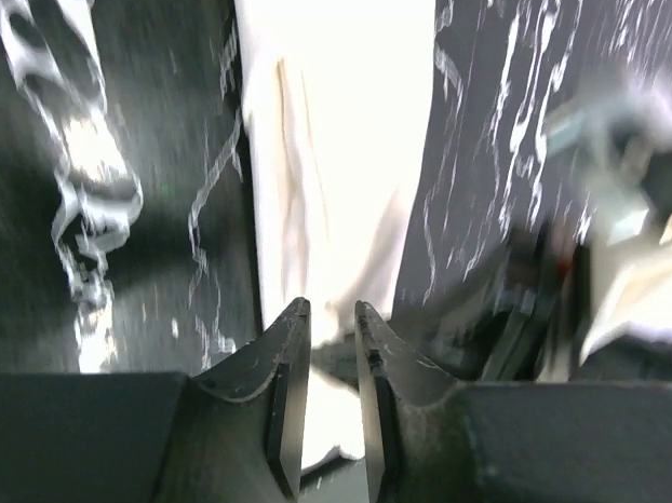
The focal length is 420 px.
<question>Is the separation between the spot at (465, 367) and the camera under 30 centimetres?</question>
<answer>yes</answer>
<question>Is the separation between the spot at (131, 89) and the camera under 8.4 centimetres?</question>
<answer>no</answer>
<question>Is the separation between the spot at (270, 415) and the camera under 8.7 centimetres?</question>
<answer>yes</answer>
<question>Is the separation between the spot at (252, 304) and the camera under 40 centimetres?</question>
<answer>yes</answer>
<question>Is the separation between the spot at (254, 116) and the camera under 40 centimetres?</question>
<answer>yes</answer>
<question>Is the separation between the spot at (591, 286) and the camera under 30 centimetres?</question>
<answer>yes</answer>
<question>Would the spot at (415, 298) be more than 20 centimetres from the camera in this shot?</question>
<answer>yes</answer>
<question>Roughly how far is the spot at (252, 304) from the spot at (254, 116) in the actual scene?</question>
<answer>Around 8.4 centimetres.</answer>
